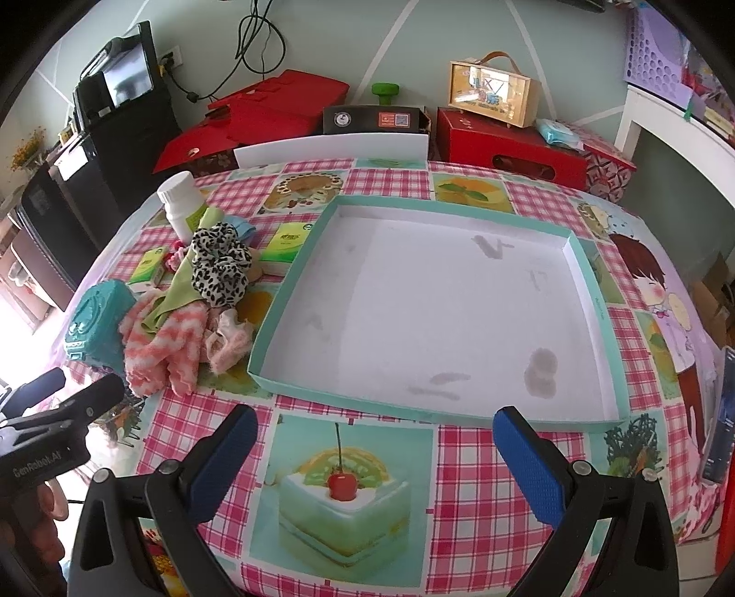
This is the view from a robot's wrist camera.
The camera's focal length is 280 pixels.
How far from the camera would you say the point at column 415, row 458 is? 16.9 centimeters
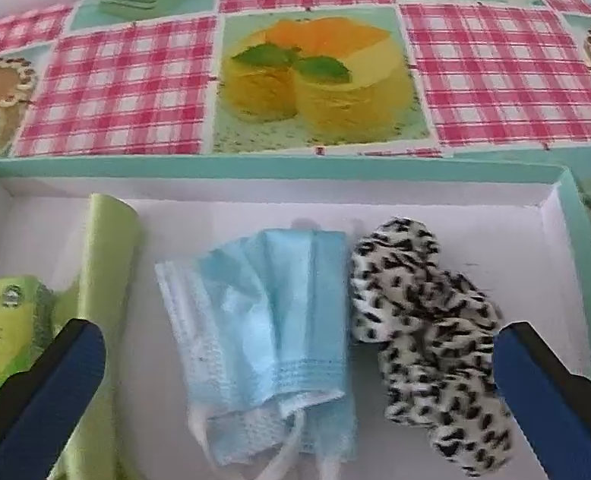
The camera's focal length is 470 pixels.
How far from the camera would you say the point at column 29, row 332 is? 16.2 centimeters
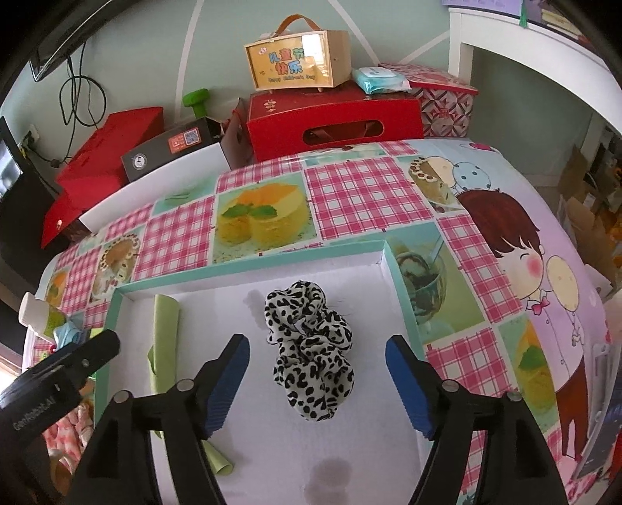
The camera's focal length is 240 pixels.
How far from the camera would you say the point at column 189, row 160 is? 32.3 centimeters
